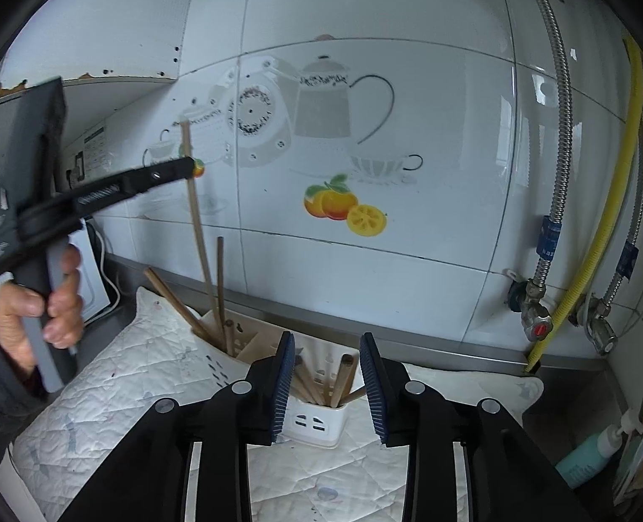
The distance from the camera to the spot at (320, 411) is 236 mm.
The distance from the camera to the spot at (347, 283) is 332 mm.
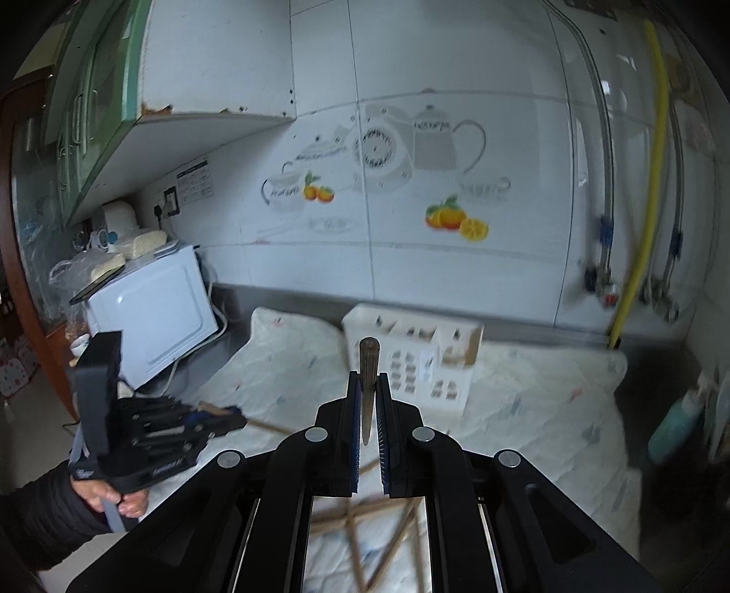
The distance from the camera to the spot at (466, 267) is 424 mm.
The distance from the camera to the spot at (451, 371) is 352 mm.
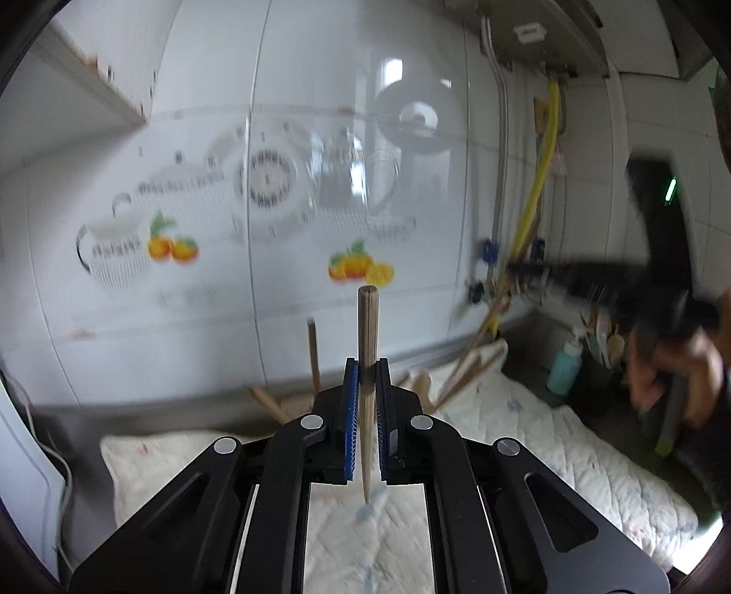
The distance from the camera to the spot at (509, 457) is 61 mm.
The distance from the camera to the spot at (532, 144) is 465 mm.
